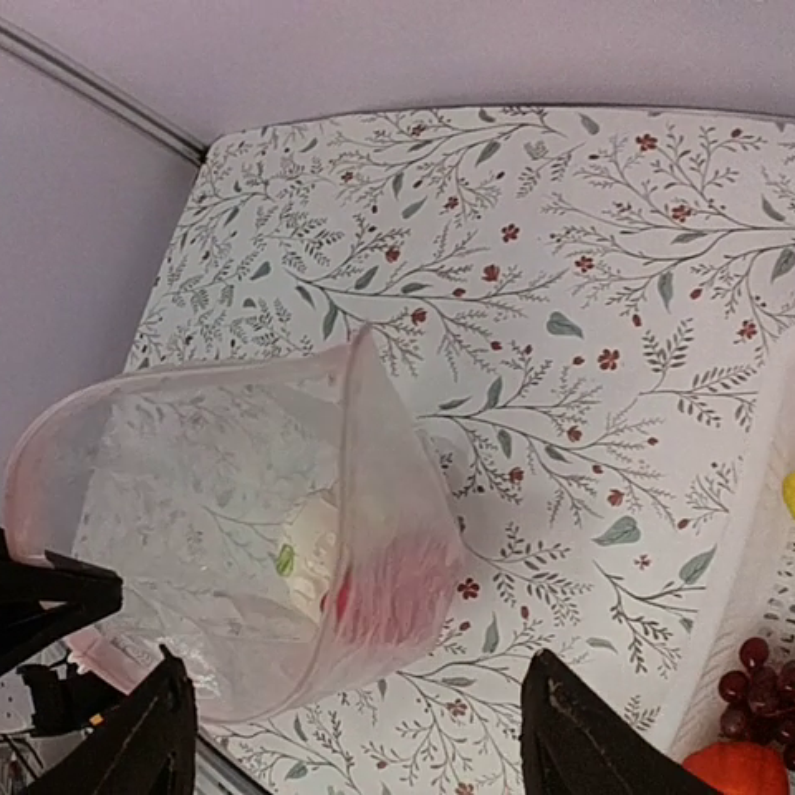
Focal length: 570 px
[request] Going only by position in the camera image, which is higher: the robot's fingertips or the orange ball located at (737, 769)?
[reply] The robot's fingertips are higher in the camera image.
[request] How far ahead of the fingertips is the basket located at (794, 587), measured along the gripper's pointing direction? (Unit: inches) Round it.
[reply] 5 in more.
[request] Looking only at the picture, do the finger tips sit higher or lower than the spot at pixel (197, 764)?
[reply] In the picture, the finger tips appear higher than the spot at pixel (197, 764).
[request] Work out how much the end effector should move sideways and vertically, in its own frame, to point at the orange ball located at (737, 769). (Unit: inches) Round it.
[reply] In gripper coordinates, pointing the fingers straight at the orange ball located at (737, 769) calls for a shift of 8 in to the right and 8 in down.
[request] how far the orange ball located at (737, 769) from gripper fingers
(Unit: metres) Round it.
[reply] Around 0.29 m to the orange ball located at (737, 769).
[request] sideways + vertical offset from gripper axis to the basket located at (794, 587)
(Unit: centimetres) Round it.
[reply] In the gripper frame, pointing the fingers straight at the basket located at (794, 587) calls for a shift of 28 cm to the right and 14 cm down.
